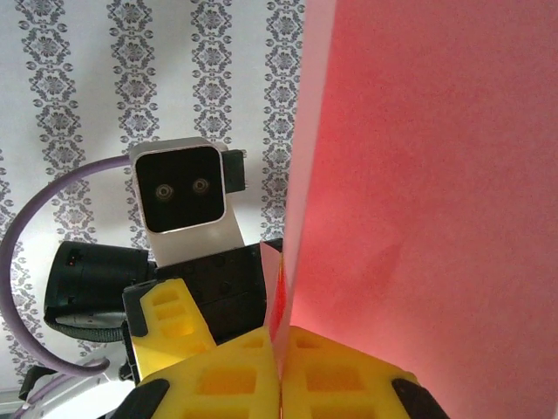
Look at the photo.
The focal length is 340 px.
Q: closest to cam between the spot at pixel (57, 76) and the spot at pixel (173, 145)?
A: the spot at pixel (173, 145)
Q: How far is the spot at pixel (252, 198) to the spot at pixel (221, 305)?
A: 53.5 cm
Q: what is distance of the spot at pixel (256, 388) to the camera
A: 6.2 cm
Q: Which one is deeper in the image, the spot at pixel (252, 198) or the spot at pixel (221, 305)?
A: the spot at pixel (252, 198)
